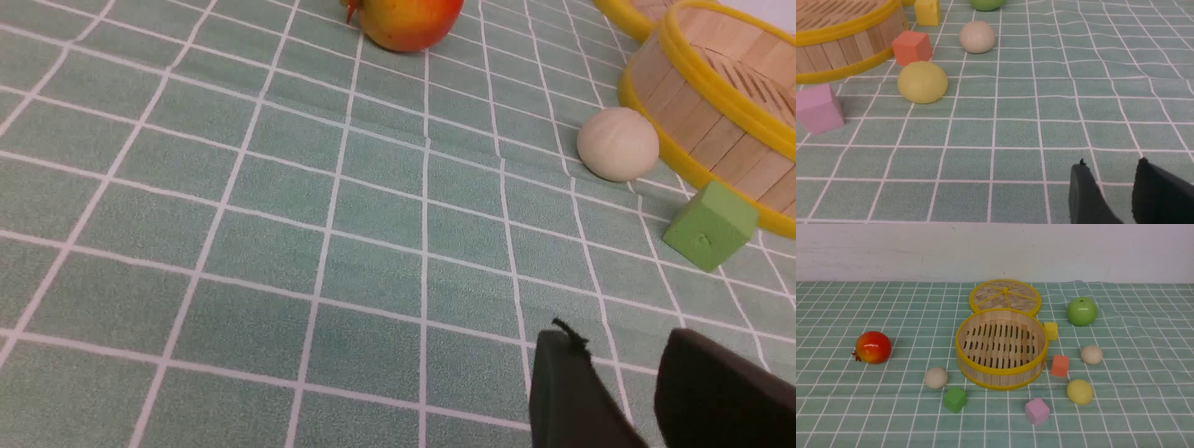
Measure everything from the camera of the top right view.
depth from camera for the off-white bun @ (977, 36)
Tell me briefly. 396 mm or so.
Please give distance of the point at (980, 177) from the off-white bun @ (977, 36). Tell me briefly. 221 mm
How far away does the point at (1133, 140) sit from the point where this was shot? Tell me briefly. 277 mm, roughly.
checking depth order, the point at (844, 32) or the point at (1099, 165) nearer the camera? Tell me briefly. Looks like the point at (1099, 165).
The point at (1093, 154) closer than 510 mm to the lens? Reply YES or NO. YES
